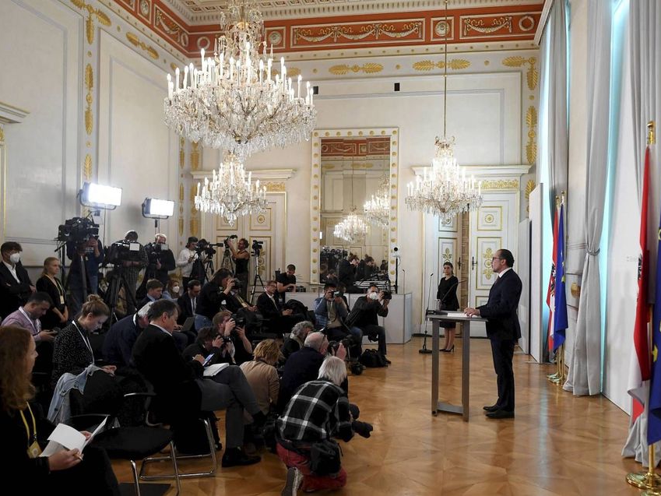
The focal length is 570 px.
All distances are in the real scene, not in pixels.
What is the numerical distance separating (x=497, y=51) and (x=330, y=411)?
10.1 meters

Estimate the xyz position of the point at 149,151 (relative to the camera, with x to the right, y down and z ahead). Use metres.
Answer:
(-3.54, -1.89, 11.28)

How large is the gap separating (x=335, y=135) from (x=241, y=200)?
11.0 feet

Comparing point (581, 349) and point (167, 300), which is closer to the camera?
point (167, 300)

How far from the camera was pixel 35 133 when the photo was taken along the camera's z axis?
822 cm

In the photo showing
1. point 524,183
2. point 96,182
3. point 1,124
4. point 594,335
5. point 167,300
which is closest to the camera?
point 167,300

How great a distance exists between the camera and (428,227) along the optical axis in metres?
11.7

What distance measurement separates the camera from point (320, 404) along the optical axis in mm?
3569

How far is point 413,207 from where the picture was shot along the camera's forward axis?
10571 millimetres

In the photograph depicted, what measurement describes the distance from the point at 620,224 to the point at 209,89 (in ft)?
15.2

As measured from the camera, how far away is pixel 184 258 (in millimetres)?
11229

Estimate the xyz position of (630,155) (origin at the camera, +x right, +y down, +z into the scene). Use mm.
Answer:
(3073, -950, 5763)

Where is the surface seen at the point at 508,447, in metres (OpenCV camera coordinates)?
(1.47, 1.64, 4.66)

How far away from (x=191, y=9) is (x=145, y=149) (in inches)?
137

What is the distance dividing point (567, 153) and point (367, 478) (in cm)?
603

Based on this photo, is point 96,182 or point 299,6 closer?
point 96,182

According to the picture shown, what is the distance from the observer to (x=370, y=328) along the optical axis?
8643 mm

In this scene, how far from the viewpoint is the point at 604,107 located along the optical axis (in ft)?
20.4

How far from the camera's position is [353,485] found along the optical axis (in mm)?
3880

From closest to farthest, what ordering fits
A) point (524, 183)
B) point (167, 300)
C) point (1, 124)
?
point (167, 300)
point (1, 124)
point (524, 183)

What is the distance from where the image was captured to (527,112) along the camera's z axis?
11.4 meters

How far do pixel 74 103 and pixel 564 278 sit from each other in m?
7.72

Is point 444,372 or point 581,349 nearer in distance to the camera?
point 581,349
